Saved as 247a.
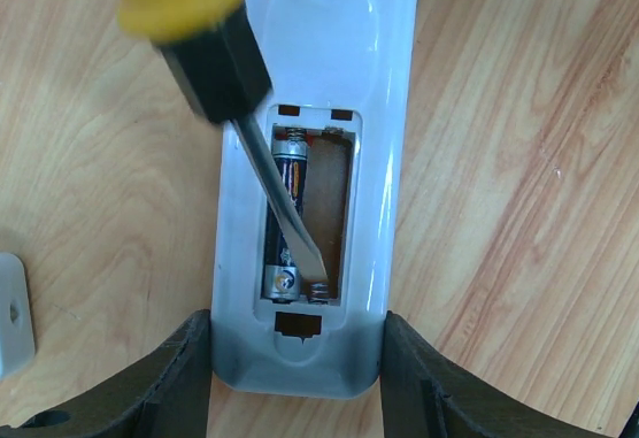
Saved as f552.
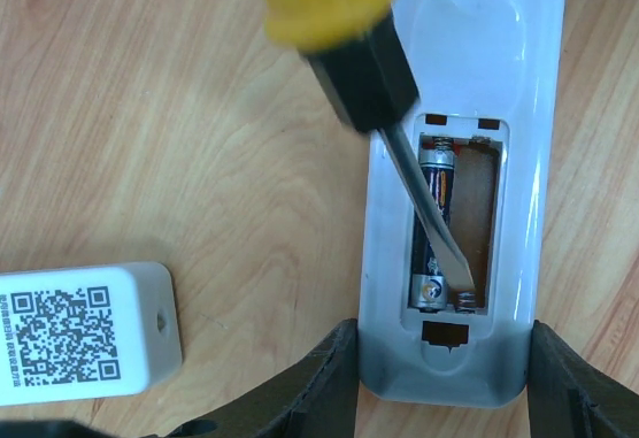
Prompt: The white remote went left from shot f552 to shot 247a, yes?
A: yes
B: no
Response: A

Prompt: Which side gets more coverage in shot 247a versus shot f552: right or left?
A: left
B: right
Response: B

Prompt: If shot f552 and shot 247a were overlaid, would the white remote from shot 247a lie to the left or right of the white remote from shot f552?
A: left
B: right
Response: A

